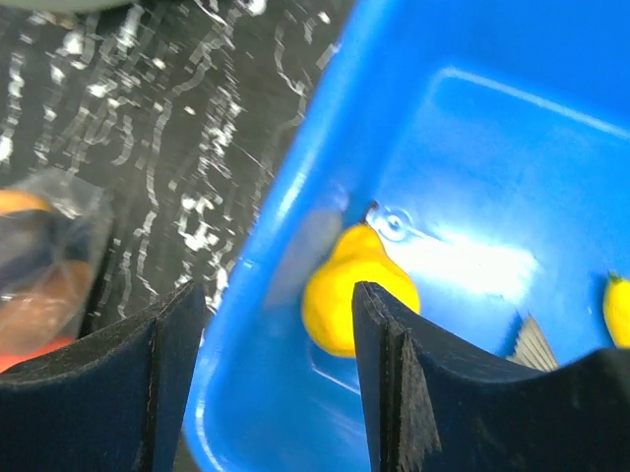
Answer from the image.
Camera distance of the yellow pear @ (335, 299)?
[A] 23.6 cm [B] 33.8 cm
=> [A] 23.6 cm
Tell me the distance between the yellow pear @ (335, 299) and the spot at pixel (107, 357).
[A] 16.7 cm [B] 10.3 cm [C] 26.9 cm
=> [A] 16.7 cm
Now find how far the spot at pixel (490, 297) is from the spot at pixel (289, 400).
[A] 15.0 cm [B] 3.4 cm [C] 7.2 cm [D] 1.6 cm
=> [A] 15.0 cm
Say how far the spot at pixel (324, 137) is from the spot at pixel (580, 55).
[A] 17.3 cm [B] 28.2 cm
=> [A] 17.3 cm
